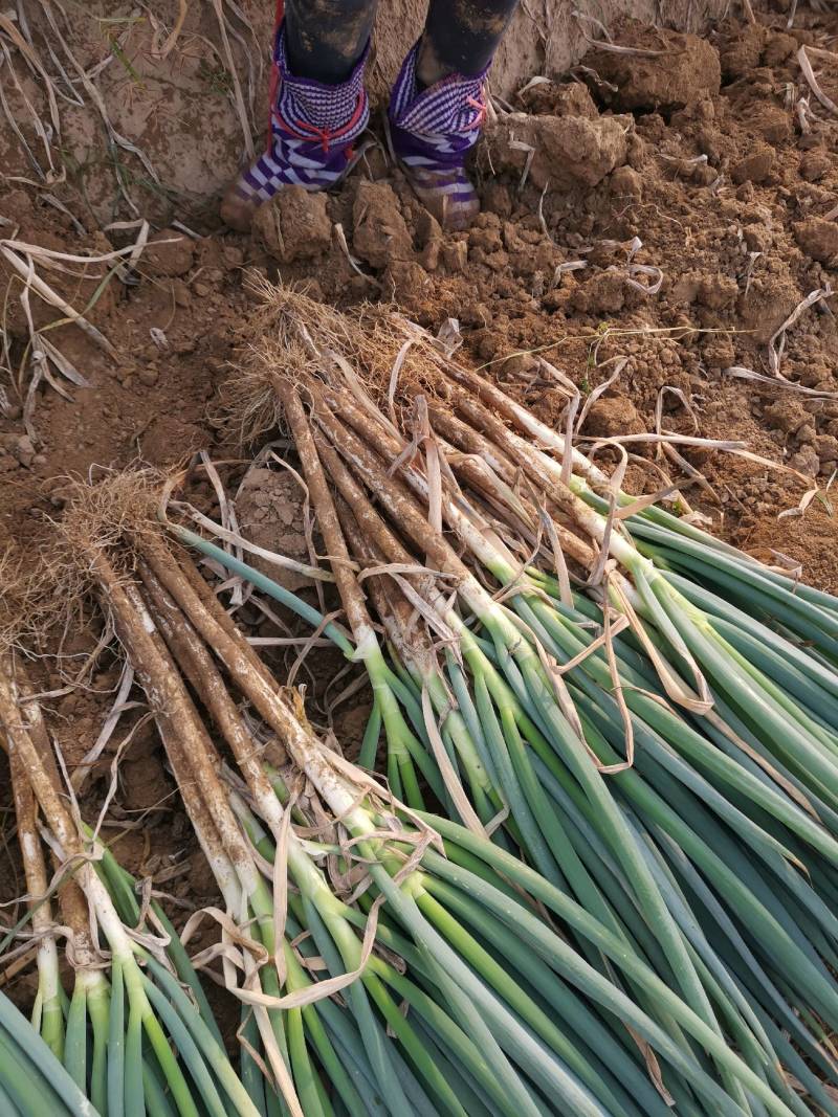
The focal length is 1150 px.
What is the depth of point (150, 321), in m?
1.280
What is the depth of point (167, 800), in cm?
102.8
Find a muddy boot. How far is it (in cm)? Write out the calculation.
Position in the image: (302, 137)
Opposite edges: (235, 227), (367, 48)
Apparent size = √((367 − 235)² + (227 − 48)²) = 222 px
True size ≈ 25.0 cm
Distance = focal length × true size ÷ apparent size = 1150 × 25.0 ÷ 222 = 129.5 cm
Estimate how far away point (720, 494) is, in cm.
119.8
